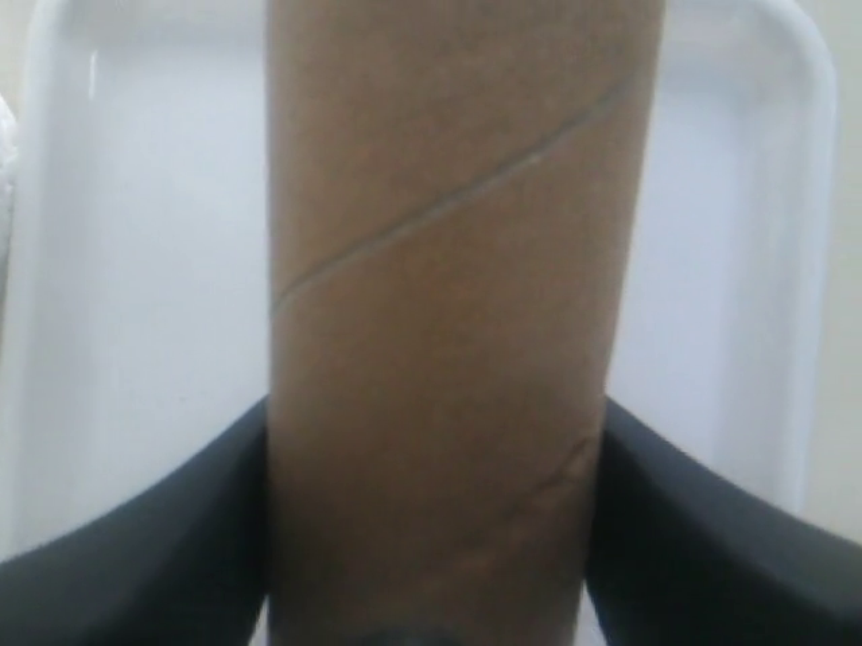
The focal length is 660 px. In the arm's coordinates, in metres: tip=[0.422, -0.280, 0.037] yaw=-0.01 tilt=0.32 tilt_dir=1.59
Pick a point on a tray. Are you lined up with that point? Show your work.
Tray: pixel (132, 349)
Where the gripper would land: (437, 469)
Offset right in the picture ≈ -0.077 m
Offset up in the picture ≈ 0.015 m
Picture right, in the arm's axes = (cos(yaw), sin(yaw)) = (cos(-0.01), sin(-0.01)) = (1.000, -0.010)
Picture up, in the arm's axes = (-sin(yaw), cos(yaw)) = (0.010, 1.000)
Move = offset right * picture right + offset up * picture up = -0.077 * (1.000, -0.010) + 0.015 * (0.010, 1.000) = (-0.077, 0.016) m
Goal = tip + move = (0.422, -0.280) + (-0.077, 0.016) = (0.345, -0.264) m
Length of the move = sqrt((-0.077)^2 + 0.016^2) = 0.079 m
Lined up (within 0.02 m)? 0.079 >= 0.02, so no
